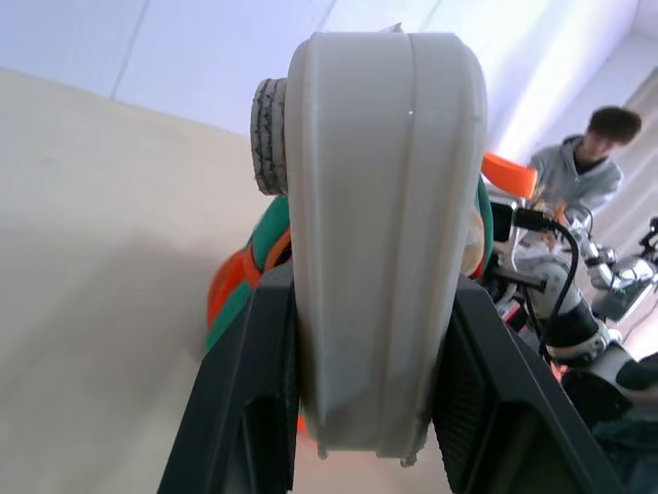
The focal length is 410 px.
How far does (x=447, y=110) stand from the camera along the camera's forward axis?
0.060m

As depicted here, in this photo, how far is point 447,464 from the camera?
71mm

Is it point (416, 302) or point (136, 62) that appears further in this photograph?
point (136, 62)

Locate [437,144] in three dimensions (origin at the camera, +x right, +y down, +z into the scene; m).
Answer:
(0.016, -0.016, 0.060)

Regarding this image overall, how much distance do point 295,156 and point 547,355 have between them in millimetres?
452

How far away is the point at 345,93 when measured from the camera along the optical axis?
0.199 feet

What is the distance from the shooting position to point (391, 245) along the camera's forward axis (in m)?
0.063

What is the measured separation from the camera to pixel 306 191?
2.45 inches

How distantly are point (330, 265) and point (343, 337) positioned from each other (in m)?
0.013

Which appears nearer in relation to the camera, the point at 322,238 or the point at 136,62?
the point at 322,238

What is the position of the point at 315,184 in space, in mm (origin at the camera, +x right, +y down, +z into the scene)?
(-2, -10, 62)

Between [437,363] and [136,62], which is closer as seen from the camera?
[437,363]

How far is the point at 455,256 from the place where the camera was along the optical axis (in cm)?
6.3

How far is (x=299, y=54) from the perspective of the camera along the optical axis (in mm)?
65

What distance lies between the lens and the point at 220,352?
0.064 metres

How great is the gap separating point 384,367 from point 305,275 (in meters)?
0.022

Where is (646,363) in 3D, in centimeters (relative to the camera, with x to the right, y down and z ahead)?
(31.6, 11.5, 39.8)

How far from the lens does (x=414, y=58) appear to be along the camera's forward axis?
63mm

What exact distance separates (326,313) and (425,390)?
0.078 ft

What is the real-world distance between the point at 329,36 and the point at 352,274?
0.128ft
